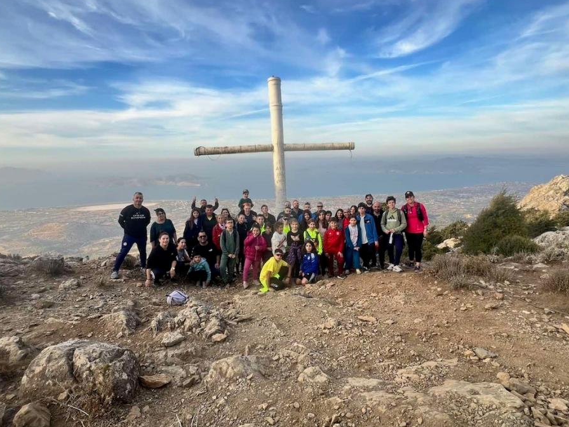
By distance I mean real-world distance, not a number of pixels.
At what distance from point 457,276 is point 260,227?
4268mm

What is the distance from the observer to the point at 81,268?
855cm

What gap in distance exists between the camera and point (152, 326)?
4.75 m

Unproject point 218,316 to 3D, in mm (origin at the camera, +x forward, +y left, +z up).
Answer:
(4884, 990, -1553)

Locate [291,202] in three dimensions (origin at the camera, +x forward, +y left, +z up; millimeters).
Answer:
(10260, -220, 350)

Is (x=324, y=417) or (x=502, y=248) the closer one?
(x=324, y=417)

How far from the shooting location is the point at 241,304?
5802 mm

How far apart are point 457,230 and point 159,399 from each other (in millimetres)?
19702

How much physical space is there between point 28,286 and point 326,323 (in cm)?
643

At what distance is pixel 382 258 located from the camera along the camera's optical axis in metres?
7.67

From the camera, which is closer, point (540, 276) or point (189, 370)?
point (189, 370)

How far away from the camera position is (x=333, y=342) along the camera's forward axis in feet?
13.9

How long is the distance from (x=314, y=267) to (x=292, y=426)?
15.0ft

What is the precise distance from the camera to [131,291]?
6868 millimetres

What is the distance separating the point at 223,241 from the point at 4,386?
4616 mm

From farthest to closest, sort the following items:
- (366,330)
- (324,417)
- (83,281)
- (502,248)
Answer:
(502,248), (83,281), (366,330), (324,417)

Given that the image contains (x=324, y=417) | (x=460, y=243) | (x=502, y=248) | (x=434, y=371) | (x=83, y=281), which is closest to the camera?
(x=324, y=417)

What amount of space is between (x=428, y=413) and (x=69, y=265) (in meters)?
9.10

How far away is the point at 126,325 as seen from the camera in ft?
15.6

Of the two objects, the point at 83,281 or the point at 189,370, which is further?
the point at 83,281

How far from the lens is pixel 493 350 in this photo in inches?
150

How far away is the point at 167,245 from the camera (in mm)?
7340

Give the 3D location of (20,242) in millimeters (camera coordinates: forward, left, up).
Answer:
(62917, 50809, -5601)
